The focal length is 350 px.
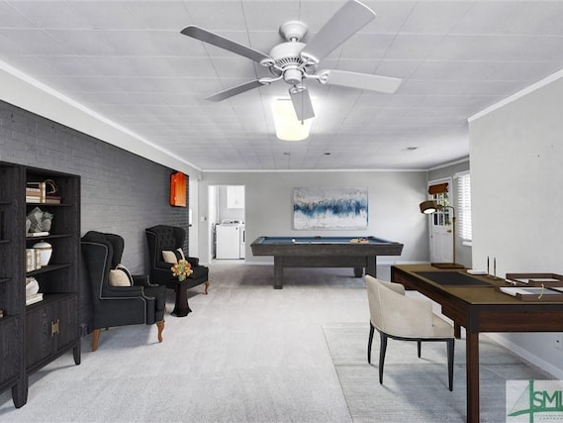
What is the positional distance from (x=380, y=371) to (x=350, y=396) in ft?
0.96

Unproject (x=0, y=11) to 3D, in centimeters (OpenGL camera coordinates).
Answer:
(-148, 105, -186)

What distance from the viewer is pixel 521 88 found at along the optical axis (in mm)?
2912

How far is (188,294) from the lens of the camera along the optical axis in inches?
210

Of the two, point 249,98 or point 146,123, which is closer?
point 249,98

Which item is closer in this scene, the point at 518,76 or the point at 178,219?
the point at 518,76

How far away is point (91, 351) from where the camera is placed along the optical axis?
10.6 feet

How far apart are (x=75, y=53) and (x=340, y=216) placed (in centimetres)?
664

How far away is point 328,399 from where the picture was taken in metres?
2.32

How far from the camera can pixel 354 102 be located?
3298 mm

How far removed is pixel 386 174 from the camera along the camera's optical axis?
830 centimetres

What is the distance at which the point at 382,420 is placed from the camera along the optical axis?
2087mm

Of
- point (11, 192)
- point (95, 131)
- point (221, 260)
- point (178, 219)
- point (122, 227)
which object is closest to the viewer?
point (11, 192)

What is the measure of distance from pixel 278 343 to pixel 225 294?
2.17 meters

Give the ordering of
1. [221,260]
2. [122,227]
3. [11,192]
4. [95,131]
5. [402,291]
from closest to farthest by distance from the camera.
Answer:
[11,192], [402,291], [95,131], [122,227], [221,260]

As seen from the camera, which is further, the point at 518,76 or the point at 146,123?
the point at 146,123

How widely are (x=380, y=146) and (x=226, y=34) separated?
152 inches

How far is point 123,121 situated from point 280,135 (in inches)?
73.3

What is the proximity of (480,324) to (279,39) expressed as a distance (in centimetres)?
203

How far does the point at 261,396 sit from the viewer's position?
7.79 feet

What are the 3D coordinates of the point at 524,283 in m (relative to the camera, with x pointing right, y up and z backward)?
(1.65, -0.49, -2.29)

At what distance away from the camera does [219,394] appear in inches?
95.0

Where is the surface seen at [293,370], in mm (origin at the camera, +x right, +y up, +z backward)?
(96, -1266, -2741)
